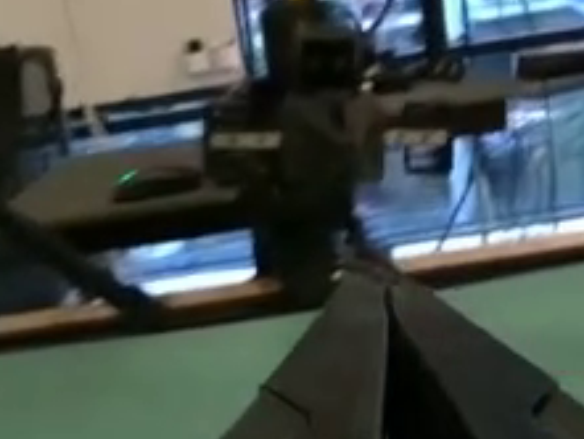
<question>The spot at (236, 382) is how far from the camera, in millimetres? Number only.</question>
<answer>685</answer>
<question>Taking 40mm as the threshold, is the spot at (336, 429) beyond it from the camera?</question>
<answer>yes</answer>
<question>Report the depth value at the spot at (167, 3). [millimetres] Number only.</question>
<answer>3245</answer>
<question>The spot at (342, 125) nearer to the lens than the spot at (543, 167)?</question>
<answer>yes</answer>
<question>Please determine how far apart the spot at (373, 360) and the spot at (236, 382) are. [millimetres] Number only.</question>
<answer>616</answer>
<question>Check if the spot at (373, 360) is closer to camera than the spot at (352, 64).</question>
<answer>yes</answer>
